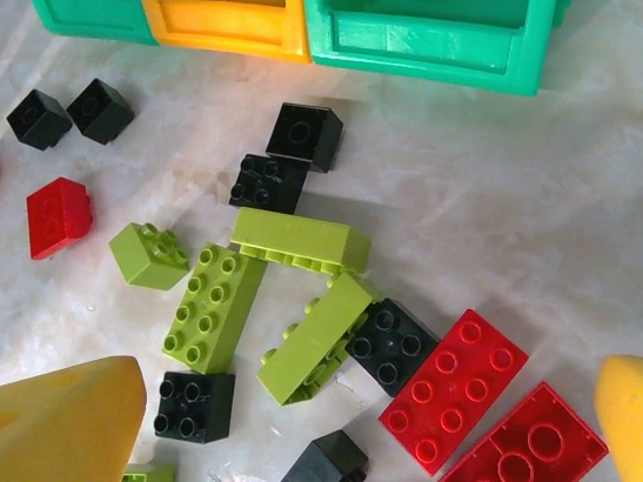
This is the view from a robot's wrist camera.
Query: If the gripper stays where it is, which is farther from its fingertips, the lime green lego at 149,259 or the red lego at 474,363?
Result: The lime green lego.
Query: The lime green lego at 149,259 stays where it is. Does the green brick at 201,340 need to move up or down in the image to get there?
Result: Up.
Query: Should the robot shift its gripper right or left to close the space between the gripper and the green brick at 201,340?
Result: Left.
